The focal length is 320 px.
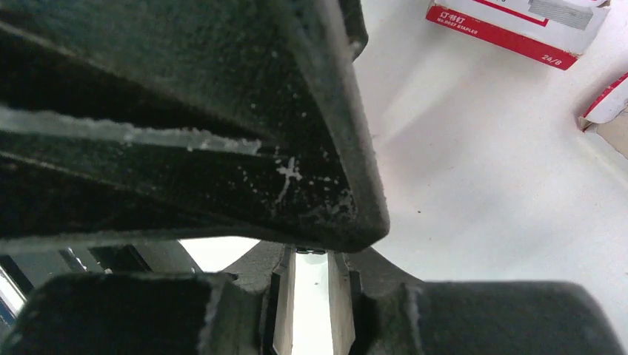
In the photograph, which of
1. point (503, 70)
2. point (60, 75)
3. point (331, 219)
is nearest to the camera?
point (60, 75)

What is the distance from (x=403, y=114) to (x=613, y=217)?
0.111m

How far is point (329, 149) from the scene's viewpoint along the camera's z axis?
4.4 cm

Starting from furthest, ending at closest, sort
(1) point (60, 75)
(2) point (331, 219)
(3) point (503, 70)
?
(3) point (503, 70), (2) point (331, 219), (1) point (60, 75)

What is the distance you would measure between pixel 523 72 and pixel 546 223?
73 mm

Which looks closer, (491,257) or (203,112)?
(203,112)

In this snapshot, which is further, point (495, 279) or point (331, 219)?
point (495, 279)

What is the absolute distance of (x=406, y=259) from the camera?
15.9 centimetres

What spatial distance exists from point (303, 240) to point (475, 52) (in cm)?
14.1

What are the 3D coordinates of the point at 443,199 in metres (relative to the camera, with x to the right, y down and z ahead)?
(0.062, 0.011, 0.156)

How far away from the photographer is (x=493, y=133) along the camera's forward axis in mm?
153

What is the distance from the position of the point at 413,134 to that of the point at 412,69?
3.2cm

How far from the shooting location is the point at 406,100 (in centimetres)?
15.6

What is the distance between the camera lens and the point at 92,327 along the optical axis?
31 millimetres

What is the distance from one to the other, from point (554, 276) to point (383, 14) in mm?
153

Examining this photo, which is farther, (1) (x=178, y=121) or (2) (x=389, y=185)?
(2) (x=389, y=185)

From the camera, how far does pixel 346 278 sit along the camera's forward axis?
0.235ft

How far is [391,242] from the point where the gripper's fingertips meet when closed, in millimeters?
43

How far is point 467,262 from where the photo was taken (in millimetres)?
156

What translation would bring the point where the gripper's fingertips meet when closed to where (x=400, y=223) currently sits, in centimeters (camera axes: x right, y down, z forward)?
(4.3, 0.6, 0.9)

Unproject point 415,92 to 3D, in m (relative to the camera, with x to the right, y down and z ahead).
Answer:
(0.048, -0.042, 0.155)

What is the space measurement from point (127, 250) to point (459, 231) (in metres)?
0.182

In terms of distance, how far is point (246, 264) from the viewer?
0.272ft

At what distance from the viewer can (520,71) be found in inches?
5.94

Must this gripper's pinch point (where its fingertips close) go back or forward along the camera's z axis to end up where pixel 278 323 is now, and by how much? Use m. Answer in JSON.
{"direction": "back", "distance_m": 0.094}

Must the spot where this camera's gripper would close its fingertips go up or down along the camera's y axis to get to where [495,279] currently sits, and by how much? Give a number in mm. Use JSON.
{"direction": "down", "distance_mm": 33}

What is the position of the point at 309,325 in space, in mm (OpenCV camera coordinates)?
(-4, 76, 164)
